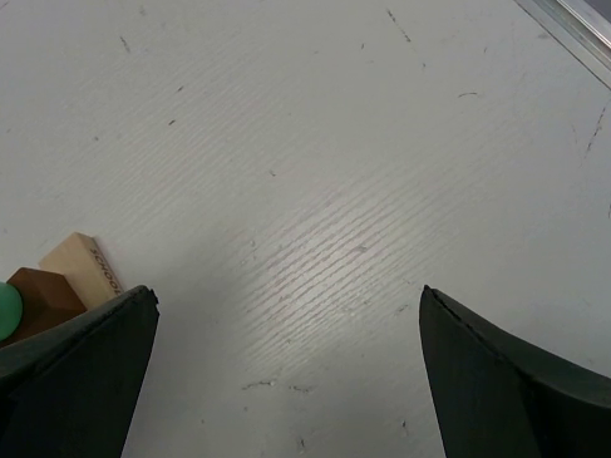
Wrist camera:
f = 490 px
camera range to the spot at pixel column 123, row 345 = 12 centimeters.
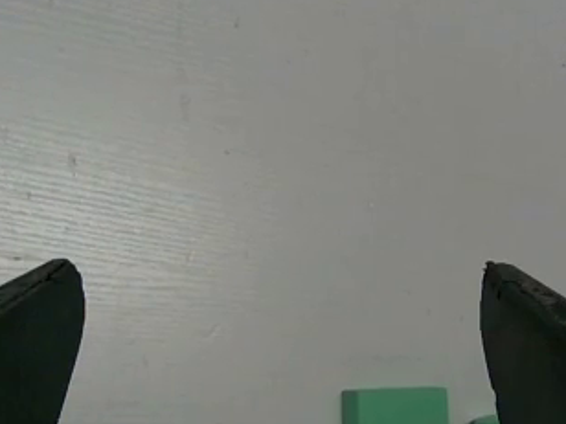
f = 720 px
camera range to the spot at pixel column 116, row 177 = 35 centimeters.
